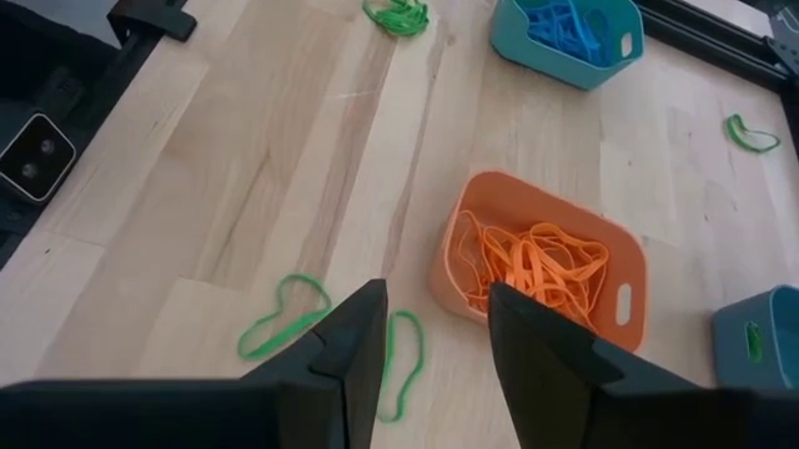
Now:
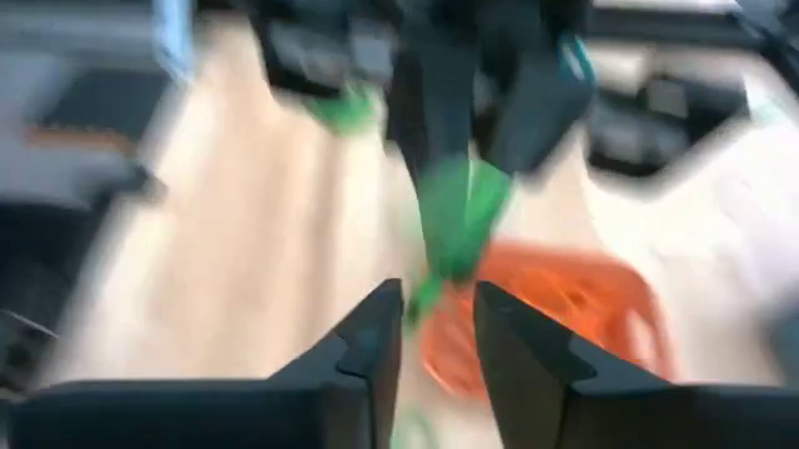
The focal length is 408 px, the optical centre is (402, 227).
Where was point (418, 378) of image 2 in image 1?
[419, 284]
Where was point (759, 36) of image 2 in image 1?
[787, 73]
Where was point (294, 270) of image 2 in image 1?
[321, 154]
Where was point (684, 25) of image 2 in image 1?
[729, 40]
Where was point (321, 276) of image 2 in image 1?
[346, 168]
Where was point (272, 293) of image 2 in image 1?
[296, 170]
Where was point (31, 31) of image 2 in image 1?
out of view
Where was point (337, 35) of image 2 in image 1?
out of view
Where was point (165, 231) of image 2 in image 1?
[195, 76]
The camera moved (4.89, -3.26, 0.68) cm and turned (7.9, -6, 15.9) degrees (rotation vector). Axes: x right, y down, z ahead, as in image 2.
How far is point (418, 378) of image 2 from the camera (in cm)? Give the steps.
In image 1: (419, 284)
Lens distortion: small
Corrected for the turn = (419, 284) rotated by (-7.9, 6, -15.9) degrees = (486, 330)
Shift in x = 486 - 418 = 68 px
Pixels from centre = 486 - 402 = 84 px
Depth = (focal length * move right - pixels from centre * move ahead) / shift = (408 * 4.89 - 84 * 0.68) / 68 = (1995.12 - 57.12) / 68 = 1938 / 68 = 28.5 cm
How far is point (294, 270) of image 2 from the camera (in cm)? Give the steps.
In image 1: (321, 154)
Lens distortion: small
Corrected for the turn = (321, 154) rotated by (-7.9, 6, -15.9) degrees = (356, 229)
Shift in x = 356 - 294 = 62 px
Pixels from centre = 356 - 402 = -46 px
Depth = (focal length * move right - pixels from centre * move ahead) / shift = (408 * 4.89 - (-46) * 0.68) / 62 = (1995.12 - (-31.28)) / 62 = 2026.4 / 62 = 32.7 cm
